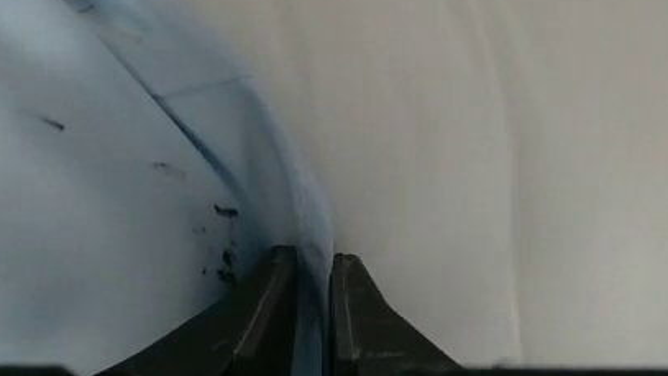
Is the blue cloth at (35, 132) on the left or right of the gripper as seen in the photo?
left
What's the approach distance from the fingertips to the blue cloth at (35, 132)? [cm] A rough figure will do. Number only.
2
